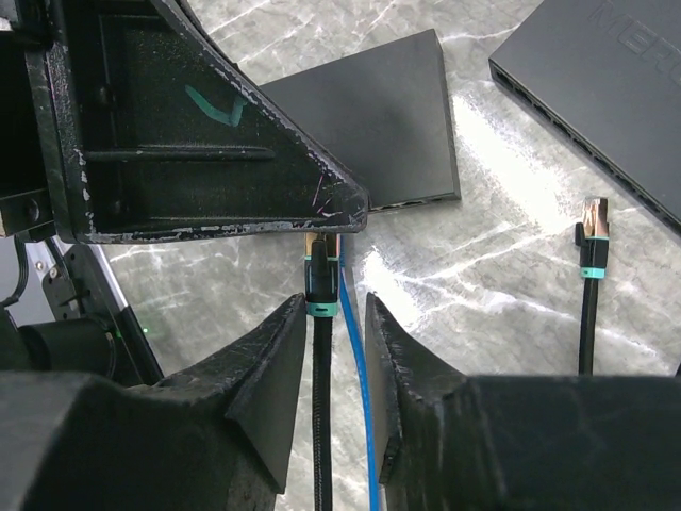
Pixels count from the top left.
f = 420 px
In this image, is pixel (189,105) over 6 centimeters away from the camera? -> yes
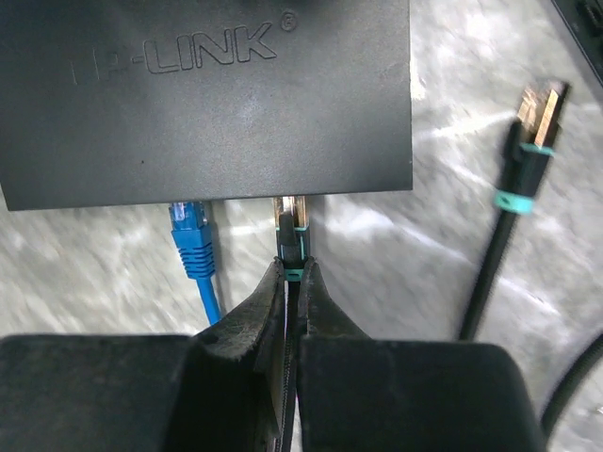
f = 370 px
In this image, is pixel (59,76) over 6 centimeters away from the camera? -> yes
